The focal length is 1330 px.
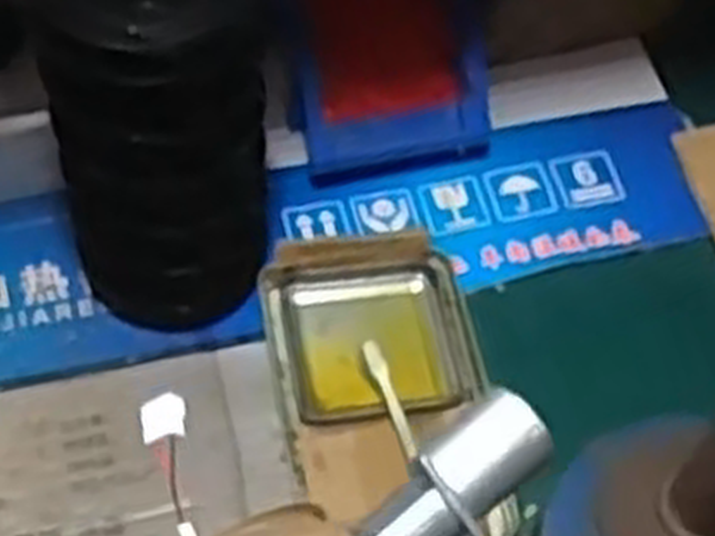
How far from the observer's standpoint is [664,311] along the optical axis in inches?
32.73

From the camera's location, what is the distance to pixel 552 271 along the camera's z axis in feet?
2.707

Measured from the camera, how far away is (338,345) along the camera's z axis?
78.1 centimetres

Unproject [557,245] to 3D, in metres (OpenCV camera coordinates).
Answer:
(0.122, -0.012, 0.835)

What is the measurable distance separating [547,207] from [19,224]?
329 mm

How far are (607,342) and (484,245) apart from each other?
9.4 centimetres

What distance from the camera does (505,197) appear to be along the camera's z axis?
85.5cm

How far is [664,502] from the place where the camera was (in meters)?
0.687

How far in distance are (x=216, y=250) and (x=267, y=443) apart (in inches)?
4.42

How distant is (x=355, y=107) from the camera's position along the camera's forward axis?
0.826 m

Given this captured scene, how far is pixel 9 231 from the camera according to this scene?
811 mm

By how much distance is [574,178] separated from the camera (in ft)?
2.839

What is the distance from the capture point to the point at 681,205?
0.849 m

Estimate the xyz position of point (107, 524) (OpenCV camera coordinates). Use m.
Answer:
(-0.136, 0.140, 0.707)

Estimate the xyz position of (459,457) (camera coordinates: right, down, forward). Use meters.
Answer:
(0.024, 0.046, 0.320)
